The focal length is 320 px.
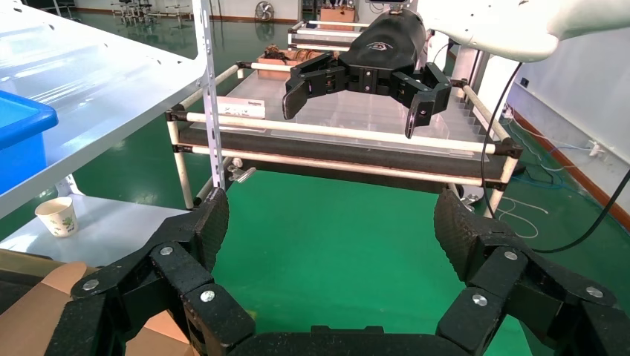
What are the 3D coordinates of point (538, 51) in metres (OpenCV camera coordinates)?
(0.353, -0.208, 0.508)

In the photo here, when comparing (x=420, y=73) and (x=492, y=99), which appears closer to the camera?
(x=420, y=73)

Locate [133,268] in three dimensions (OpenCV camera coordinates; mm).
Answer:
(-57, 27, 100)

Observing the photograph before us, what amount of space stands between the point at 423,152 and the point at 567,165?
7.281ft

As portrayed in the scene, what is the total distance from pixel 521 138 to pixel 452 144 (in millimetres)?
2603

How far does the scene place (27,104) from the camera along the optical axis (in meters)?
0.309

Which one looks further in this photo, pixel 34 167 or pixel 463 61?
pixel 463 61

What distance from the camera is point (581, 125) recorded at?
2.455m

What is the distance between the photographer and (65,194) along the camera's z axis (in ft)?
2.868

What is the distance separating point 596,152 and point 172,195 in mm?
2915

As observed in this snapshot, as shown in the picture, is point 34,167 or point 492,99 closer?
point 34,167

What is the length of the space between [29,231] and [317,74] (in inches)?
33.90

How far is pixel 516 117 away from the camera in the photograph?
10.893 ft

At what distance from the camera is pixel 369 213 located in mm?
726

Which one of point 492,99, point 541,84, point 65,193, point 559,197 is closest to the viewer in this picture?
point 65,193

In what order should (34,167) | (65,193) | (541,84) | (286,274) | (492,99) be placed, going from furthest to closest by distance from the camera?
(541,84), (492,99), (65,193), (286,274), (34,167)

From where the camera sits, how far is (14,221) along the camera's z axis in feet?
5.419

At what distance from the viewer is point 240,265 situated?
1.916ft

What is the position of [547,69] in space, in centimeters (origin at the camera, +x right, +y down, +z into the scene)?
(214.7, -104.4, 296.0)

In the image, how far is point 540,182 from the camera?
2401mm

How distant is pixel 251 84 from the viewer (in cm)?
137.1

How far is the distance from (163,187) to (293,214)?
1702mm

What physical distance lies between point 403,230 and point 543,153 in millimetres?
2770
